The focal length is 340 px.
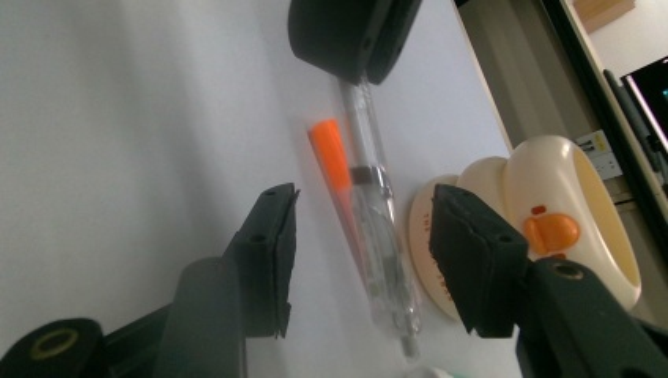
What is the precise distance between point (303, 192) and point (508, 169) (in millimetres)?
113

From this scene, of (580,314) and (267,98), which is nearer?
(580,314)

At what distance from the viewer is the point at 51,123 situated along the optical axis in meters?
0.12

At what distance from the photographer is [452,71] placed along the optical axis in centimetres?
38.8

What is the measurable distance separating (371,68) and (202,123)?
0.287 feet

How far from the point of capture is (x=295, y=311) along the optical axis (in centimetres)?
15.1

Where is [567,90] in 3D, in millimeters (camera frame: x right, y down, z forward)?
(913, -384, 1315)

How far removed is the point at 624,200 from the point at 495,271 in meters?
1.49

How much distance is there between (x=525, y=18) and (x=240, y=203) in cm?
168.0

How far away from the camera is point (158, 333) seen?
0.205 feet

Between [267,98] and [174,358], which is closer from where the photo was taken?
[174,358]

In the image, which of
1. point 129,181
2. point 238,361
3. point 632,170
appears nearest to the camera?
point 238,361

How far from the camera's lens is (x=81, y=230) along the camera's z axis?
0.362ft

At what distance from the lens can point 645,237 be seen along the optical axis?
1154mm

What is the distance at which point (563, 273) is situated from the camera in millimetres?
65

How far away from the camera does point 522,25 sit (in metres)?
1.42

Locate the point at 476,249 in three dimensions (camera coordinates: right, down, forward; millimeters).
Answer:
(31, 13, 74)
